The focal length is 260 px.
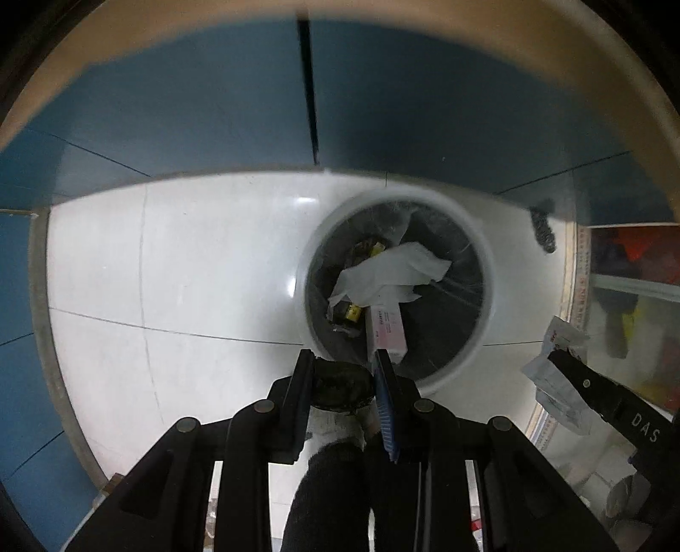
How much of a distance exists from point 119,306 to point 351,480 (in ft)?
2.416

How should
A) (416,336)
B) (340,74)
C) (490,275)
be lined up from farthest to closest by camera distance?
1. (416,336)
2. (490,275)
3. (340,74)

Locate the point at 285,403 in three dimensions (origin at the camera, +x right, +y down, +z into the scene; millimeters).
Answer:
(-19, 39, 81)

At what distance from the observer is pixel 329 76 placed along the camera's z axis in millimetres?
176

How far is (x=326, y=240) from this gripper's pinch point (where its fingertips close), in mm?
213

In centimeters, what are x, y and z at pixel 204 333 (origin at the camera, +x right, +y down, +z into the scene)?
(-33.4, 10.6, 55.9)

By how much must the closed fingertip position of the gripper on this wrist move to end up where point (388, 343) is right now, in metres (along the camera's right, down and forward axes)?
(0.068, 0.046, 0.244)

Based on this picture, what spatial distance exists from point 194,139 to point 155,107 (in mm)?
110

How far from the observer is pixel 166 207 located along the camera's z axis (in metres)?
0.517

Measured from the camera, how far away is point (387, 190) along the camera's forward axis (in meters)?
0.302

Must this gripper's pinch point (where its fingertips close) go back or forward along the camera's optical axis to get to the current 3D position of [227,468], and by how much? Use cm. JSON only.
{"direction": "back", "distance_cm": 8.1}

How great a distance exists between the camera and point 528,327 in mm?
595

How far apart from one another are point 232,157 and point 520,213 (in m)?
0.696

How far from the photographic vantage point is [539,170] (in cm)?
28.1

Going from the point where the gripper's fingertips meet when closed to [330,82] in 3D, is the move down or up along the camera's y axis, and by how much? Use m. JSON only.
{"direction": "up", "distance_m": 0.228}

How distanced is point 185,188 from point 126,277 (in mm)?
302

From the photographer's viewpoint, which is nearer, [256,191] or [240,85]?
[240,85]

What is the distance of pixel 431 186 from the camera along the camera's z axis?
1.746 feet

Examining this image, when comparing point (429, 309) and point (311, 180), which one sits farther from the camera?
point (311, 180)

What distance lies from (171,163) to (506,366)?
939 mm

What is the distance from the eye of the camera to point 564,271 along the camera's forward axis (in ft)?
1.911

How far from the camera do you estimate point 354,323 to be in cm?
43.6

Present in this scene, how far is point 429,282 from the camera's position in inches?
16.68

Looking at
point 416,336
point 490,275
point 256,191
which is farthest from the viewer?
point 256,191

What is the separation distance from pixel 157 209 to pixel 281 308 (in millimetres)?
423

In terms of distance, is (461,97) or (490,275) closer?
(461,97)

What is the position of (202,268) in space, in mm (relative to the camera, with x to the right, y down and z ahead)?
(-325, -47, 541)
